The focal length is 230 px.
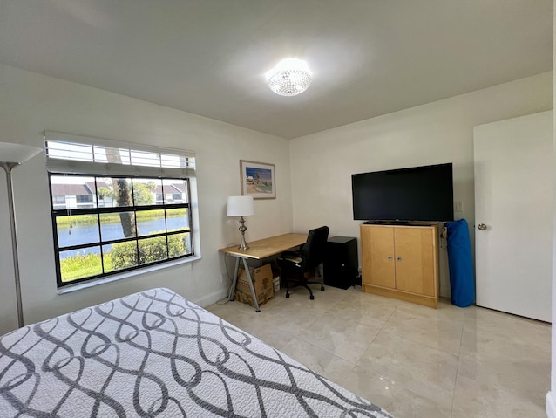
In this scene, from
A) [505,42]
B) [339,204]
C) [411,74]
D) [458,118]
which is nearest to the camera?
[505,42]

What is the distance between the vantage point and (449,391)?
1.52 m

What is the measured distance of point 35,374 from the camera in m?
1.00

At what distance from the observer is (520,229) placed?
2.26m

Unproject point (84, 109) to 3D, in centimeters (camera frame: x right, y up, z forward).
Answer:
(-175, 90, 204)

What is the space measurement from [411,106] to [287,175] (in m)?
2.12

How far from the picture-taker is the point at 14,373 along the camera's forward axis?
1.00m

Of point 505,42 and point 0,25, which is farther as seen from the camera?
point 505,42

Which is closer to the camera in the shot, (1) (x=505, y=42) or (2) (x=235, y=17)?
(2) (x=235, y=17)

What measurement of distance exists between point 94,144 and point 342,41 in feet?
7.48

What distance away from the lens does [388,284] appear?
291cm

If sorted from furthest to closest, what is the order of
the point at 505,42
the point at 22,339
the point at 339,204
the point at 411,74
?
the point at 339,204 → the point at 411,74 → the point at 505,42 → the point at 22,339

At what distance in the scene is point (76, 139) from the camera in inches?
77.9

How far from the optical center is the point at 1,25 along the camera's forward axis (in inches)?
52.2

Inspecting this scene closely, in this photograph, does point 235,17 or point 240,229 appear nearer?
point 235,17

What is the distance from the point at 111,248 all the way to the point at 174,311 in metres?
1.31

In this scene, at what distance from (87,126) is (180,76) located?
984 mm

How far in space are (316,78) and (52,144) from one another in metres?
2.36

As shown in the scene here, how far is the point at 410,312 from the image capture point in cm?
253

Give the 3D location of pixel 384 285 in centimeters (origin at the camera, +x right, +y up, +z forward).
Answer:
(139, -100, 294)

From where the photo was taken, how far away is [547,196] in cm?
212

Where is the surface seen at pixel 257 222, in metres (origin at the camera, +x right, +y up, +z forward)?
(-0.33, -0.21, 3.57)

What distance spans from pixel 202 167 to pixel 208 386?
244 centimetres
